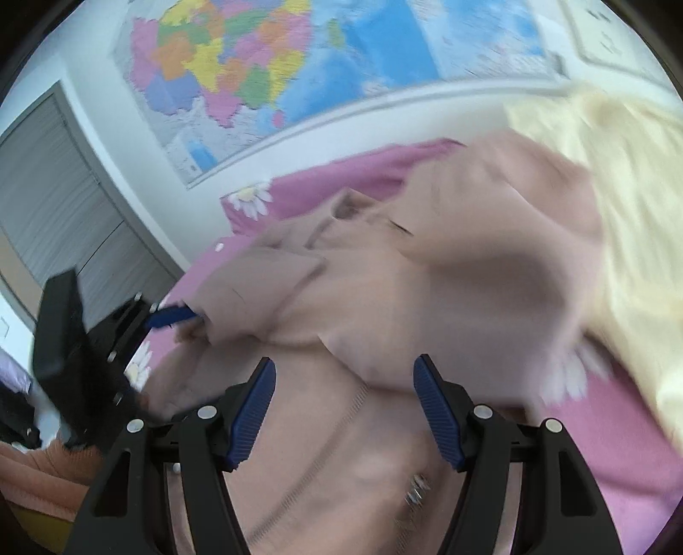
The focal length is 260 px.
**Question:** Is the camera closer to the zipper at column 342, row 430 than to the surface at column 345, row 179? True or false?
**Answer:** True.

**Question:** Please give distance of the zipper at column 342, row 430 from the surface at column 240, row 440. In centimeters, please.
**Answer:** About 10.6 centimeters, straight-line.

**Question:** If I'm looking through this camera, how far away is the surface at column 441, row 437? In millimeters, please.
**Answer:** It's roughly 75 millimeters from the lens.

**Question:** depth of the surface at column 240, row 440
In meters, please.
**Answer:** It's about 0.067 meters away.

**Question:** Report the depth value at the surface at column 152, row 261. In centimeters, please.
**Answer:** 115.3 centimeters, roughly.

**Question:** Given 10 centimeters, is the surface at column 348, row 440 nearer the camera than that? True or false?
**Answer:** False.

